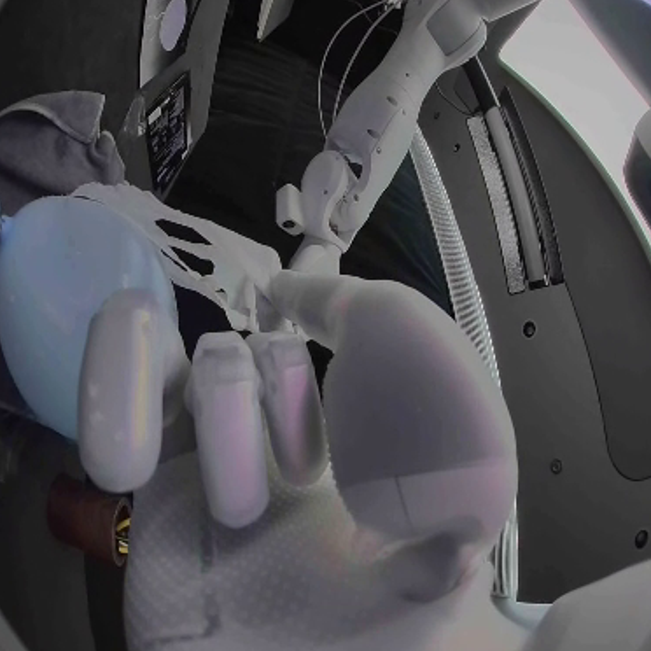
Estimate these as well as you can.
- is pixel (291,104) nearer to camera compared to pixel (184,105)
Yes or no?
- no
- What's the distance to pixel (266,139) from the camera position? (Unit: m) Use a full sentence.
- From the viewpoint of this photo, pixel (266,139) is 1.22 metres away.
- Which sits in front relative to the camera, pixel (156,97) or pixel (466,212)? Use a full sentence.
- Of the two, pixel (156,97) and pixel (466,212), the one nearest the camera is pixel (156,97).
